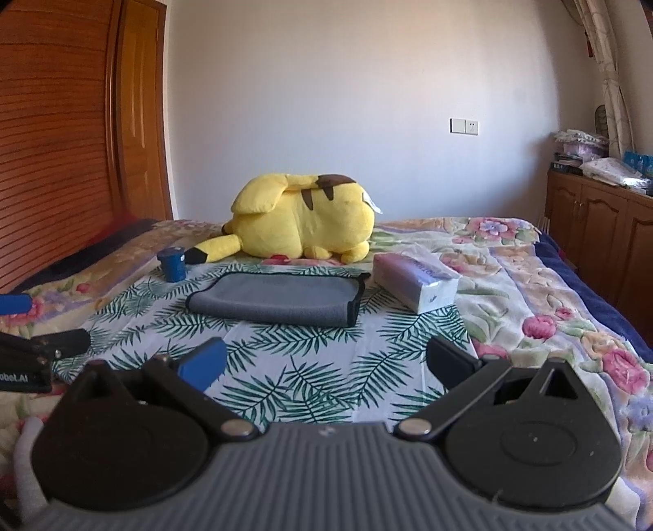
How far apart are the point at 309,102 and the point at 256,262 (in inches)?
48.28

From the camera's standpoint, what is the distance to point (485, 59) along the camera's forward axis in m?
1.24

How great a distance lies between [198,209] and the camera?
75.35 inches

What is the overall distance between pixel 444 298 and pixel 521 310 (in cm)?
17.7

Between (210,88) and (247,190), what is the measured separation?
1.38m

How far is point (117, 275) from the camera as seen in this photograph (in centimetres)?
63.6

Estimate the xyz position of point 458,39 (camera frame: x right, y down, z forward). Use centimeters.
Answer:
(73.6, -128.8, 122.3)

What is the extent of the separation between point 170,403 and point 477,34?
78.06 inches

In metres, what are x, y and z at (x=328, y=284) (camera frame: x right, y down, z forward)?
(0.000, 0.030, 0.561)

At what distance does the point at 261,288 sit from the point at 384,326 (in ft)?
0.77

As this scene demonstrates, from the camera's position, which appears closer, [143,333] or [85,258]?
[143,333]

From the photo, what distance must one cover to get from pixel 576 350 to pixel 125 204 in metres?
1.31

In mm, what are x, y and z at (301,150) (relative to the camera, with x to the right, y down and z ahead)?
(-156, -677, 1654)

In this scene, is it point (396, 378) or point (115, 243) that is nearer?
point (396, 378)

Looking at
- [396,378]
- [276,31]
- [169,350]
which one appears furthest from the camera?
[276,31]

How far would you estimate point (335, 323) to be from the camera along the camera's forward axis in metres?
0.44

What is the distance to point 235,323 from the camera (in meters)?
0.46

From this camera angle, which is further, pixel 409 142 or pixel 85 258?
pixel 409 142

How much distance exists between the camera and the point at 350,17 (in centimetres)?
128.2

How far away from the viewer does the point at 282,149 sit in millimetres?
1669

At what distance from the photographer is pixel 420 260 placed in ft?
1.68

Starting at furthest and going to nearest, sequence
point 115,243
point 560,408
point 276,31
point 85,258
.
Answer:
point 276,31, point 115,243, point 85,258, point 560,408

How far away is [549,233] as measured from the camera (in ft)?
4.63
